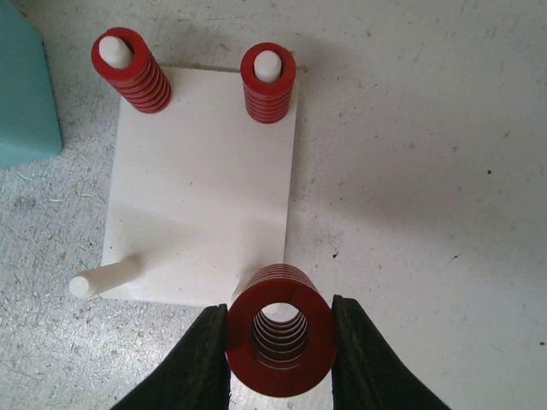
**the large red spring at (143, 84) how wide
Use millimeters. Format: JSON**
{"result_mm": 27}

